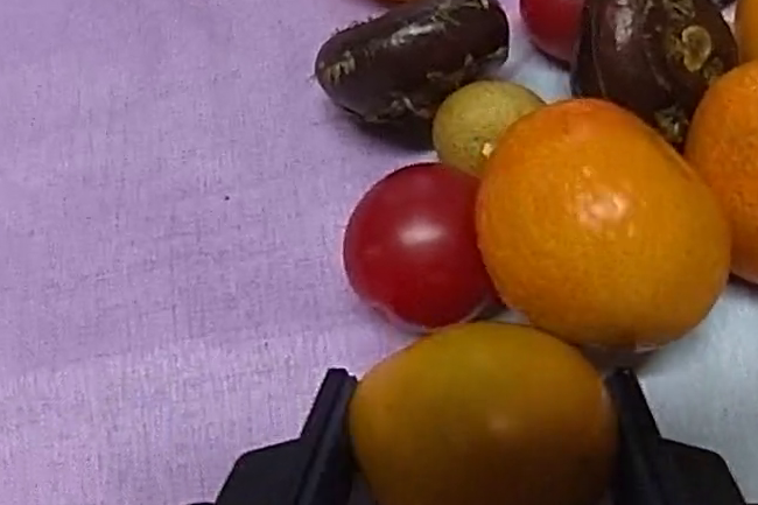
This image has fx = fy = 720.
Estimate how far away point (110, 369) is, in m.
0.131
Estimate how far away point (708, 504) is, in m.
0.081
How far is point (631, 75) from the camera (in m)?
0.138
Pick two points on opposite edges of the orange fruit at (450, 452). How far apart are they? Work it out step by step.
Real size ≈ 3.8 cm
Opposite edges: (362, 475), (614, 410)
Size in pixels = √((614 - 362)² + (475 - 410)²) = 260 px
